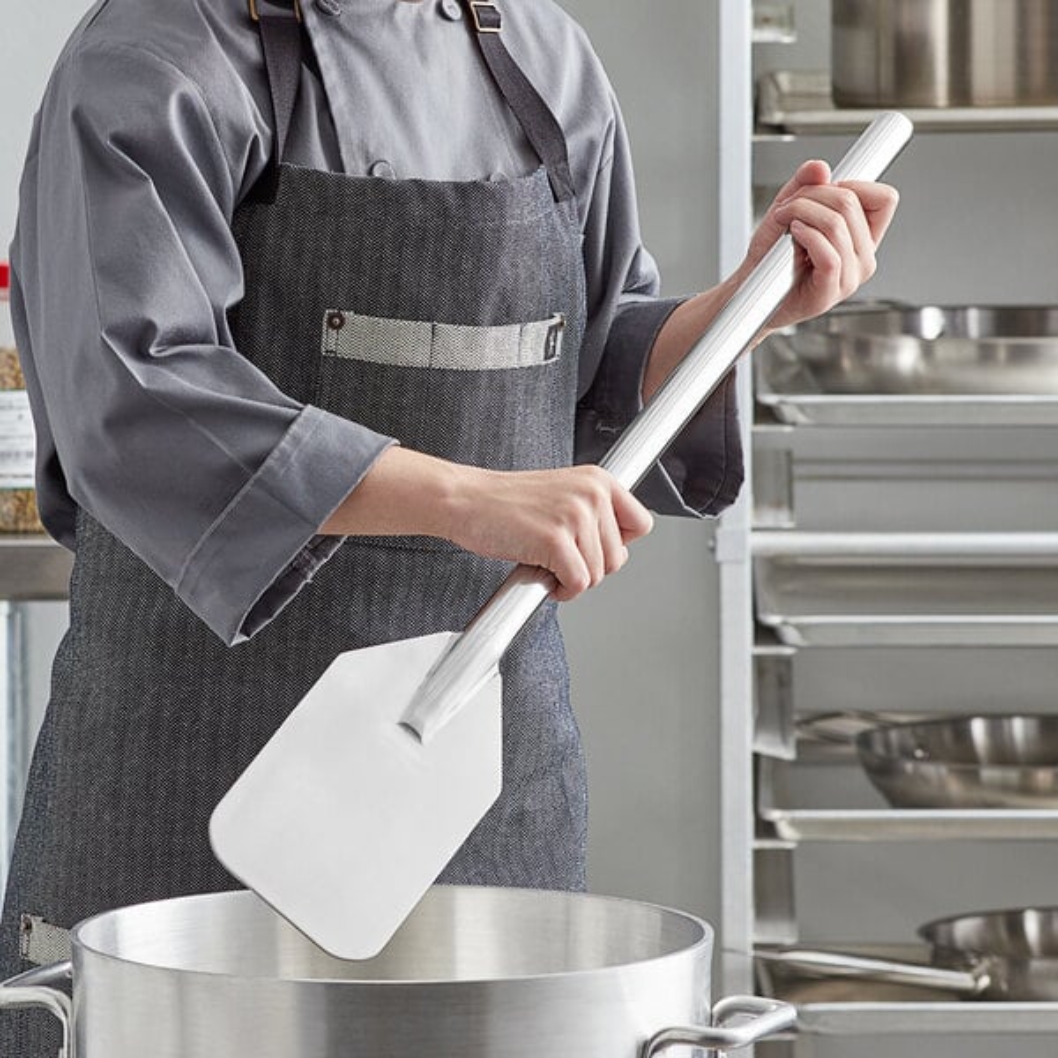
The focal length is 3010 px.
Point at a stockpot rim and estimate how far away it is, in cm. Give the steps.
Pixel: (425, 981)
Endpoints: (71, 944), (711, 944)
Size in the image = 711 - 71 = 640 px
Physical size ≈ 38.3 cm
Distance from the camera = focal length * physical size / size in the image = 3010 * 38.3 / 640 = 180.1 cm
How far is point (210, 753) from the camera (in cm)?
229.3
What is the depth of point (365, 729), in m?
1.861
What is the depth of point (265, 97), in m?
2.282
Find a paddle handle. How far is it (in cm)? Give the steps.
Pixel: (640, 447)
Endpoints: (413, 727), (900, 119)
Size in the image = sqrt((900 - 413)^2 + (727 - 119)^2) = 779 px
Physical size ≈ 52.1 cm
Distance from the camera = focal length * physical size / size in the image = 3010 * 52.1 / 779 = 201.3 cm
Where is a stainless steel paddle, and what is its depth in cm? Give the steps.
Pixel: (443, 699)
Endpoints: (274, 903), (901, 120)
Size in the image = sqrt((901 - 274)^2 + (903 - 120)^2) = 1003 px
Physical size ≈ 61.8 cm
Distance from the camera = focal length * physical size / size in the image = 3010 * 61.8 / 1003 = 185.5 cm
